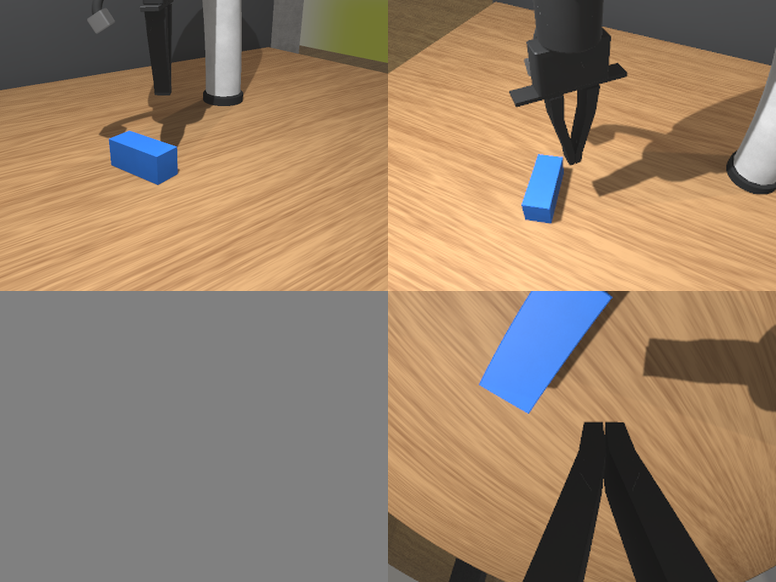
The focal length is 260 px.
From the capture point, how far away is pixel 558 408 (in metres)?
0.235

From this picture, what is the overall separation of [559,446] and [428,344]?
162 mm

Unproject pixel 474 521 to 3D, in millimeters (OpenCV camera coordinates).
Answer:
(-160, 130, 354)

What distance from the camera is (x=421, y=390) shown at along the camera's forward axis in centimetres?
22.4

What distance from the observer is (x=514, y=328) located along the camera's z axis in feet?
0.484

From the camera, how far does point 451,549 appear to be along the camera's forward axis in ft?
1.392

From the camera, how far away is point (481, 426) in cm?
24.9

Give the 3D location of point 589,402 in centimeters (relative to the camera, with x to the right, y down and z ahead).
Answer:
(0.7, -3.1, 23.1)

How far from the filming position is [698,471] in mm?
286

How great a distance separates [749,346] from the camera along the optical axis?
7.60 inches

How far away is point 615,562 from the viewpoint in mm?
424

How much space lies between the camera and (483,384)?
6.74 inches

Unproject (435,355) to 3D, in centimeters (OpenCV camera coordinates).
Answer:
(-13.5, -7.1, 20.3)
